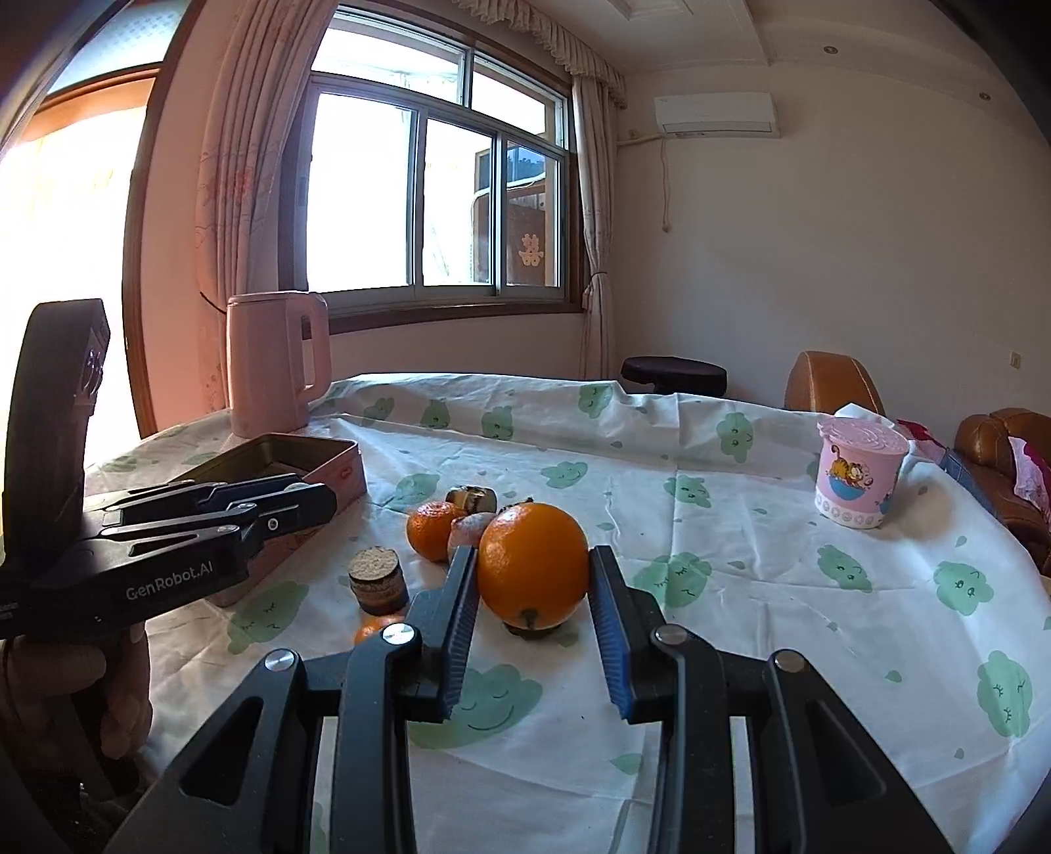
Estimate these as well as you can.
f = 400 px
Question: To move the view from the pink kettle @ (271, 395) over to the orange @ (534, 546), should the camera pan right or left?
Answer: right

Question: From the camera's view, is the claim 'the pink kettle is not right of the orange @ (534, 546)' mistaken?
Answer: no

